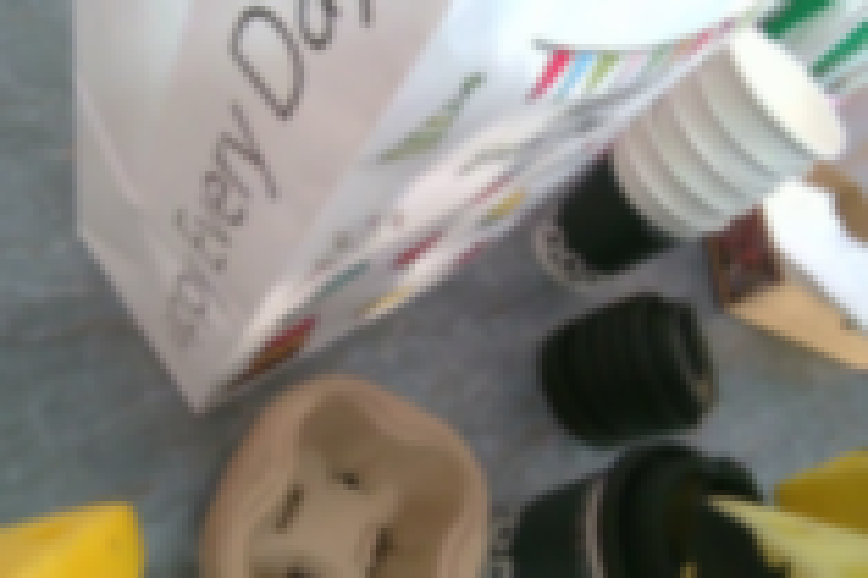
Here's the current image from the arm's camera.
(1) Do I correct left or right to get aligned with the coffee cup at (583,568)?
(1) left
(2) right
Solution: 2
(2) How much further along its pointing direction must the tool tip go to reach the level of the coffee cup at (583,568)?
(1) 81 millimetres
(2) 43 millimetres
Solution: 1
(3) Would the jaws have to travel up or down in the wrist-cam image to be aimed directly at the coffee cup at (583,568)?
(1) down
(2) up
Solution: 1
